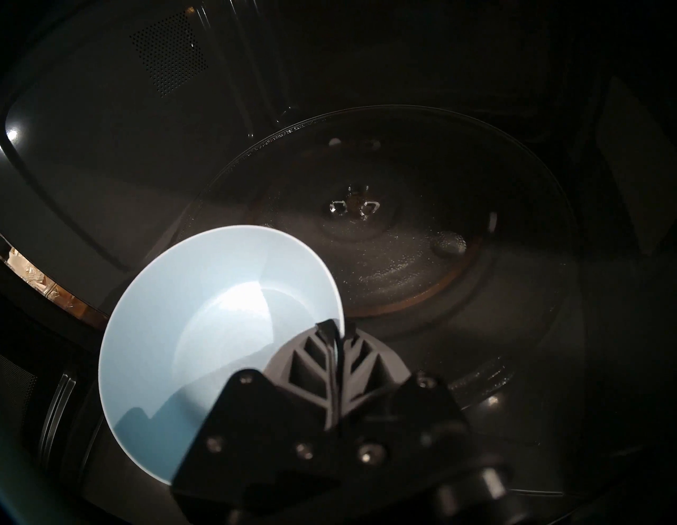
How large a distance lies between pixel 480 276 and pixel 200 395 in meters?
0.186

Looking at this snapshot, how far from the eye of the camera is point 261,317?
0.499 feet

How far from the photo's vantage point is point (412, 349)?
143 millimetres

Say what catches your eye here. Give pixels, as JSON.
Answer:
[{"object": "glass turntable", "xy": [384, 219]}]

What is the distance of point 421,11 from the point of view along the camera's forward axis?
0.717 ft

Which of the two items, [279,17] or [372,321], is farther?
[279,17]

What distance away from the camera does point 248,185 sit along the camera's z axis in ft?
0.886

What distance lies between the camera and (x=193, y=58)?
0.739 ft

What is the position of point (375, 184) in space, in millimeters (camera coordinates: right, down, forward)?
(37, -65, 232)

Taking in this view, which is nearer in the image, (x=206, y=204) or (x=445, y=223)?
(x=445, y=223)

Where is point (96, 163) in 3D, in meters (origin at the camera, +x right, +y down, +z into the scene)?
(-0.191, -0.074, 0.171)

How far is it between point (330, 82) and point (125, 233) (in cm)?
29.0

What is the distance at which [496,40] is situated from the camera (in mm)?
213

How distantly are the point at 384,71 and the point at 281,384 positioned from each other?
1.113 ft

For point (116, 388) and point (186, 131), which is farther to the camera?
point (186, 131)

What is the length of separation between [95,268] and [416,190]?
0.915 feet

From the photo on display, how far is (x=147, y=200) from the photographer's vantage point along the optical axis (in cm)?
22.2

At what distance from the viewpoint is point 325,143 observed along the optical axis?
28.8 centimetres
